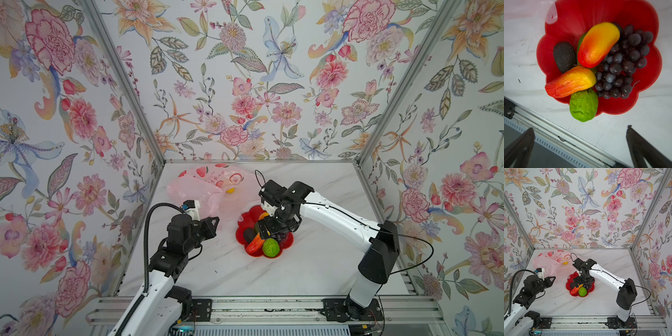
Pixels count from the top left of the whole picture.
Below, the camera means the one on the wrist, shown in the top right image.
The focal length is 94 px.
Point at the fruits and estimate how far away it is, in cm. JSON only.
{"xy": [623, 65], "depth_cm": 15.4}
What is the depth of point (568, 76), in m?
0.181
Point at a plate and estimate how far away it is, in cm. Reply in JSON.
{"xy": [644, 17], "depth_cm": 16.2}
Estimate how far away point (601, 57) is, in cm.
16.2
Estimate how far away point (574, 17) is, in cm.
20.3
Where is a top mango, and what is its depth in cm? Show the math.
Pixel: (598, 43)
Edges: (585, 35), (608, 52)
Size in the image = sqrt((608 - 585)^2 + (52 - 35)^2) = 29 px
True size ≈ 4.7 cm
Distance from the camera = focal length * true size / size in the image = 94 * 4.7 / 29 = 15.2 cm
